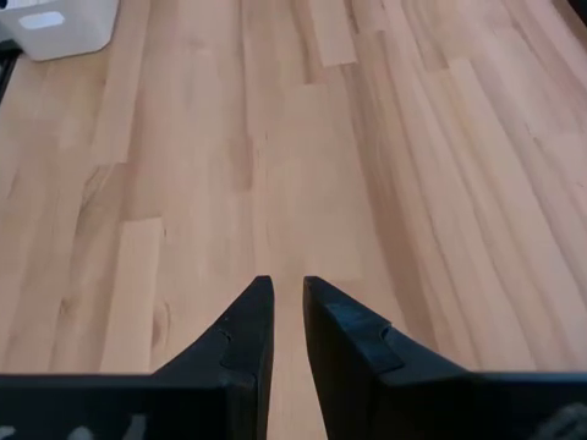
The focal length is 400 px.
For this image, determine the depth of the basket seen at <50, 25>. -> 48.2 centimetres
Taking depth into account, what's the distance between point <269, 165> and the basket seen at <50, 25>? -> 35.5 centimetres
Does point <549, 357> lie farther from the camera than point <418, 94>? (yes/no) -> no
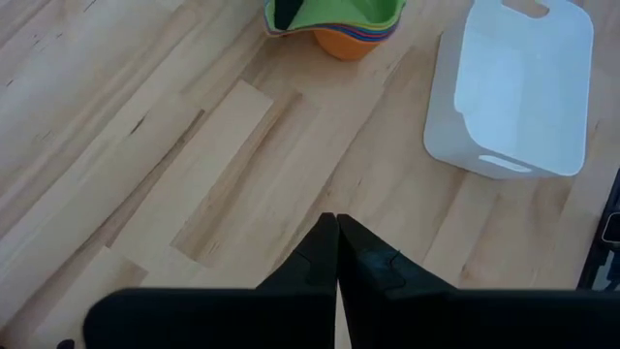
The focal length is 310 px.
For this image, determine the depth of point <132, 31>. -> 30.9 centimetres
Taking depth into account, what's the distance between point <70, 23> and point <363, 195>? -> 33.4 centimetres
